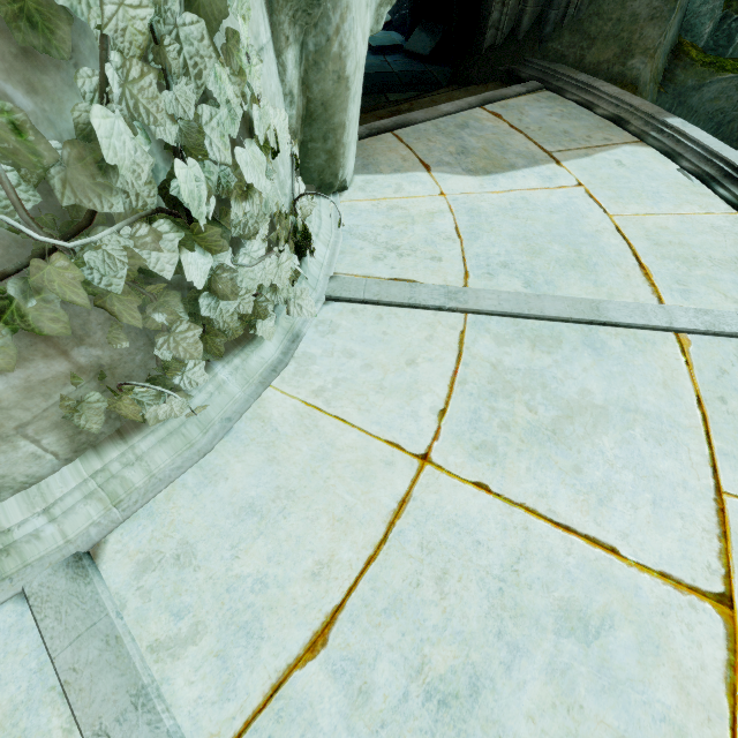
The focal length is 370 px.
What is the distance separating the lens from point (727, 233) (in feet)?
10.6

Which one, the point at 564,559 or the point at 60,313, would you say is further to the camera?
the point at 564,559

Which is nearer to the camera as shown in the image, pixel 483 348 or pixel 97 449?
pixel 97 449

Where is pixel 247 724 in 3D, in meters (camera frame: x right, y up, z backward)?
(-0.44, -1.29, -1.34)

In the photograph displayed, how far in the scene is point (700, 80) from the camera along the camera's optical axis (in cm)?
513

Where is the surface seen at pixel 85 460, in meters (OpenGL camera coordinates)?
(-1.31, -0.42, -1.70)

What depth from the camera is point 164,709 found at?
1337 millimetres

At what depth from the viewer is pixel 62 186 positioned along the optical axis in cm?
104

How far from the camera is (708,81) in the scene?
201 inches

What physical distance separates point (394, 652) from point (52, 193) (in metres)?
2.01

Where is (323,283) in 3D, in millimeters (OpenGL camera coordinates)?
(-329, 620, -2662)

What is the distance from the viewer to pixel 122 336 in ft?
5.06

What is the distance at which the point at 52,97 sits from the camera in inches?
41.1

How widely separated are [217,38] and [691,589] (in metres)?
3.06

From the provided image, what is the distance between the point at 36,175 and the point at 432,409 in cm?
186

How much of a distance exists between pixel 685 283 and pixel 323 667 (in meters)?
3.48

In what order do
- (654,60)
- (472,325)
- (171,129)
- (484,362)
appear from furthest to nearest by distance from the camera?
(654,60) → (472,325) → (484,362) → (171,129)

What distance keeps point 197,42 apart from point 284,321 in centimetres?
141

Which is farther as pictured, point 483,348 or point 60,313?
point 483,348

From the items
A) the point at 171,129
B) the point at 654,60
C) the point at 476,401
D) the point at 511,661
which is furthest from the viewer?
the point at 654,60

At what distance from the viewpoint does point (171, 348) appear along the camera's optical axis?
1.64 meters

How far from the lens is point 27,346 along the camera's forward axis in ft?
4.25

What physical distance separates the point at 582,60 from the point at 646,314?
4.83 meters
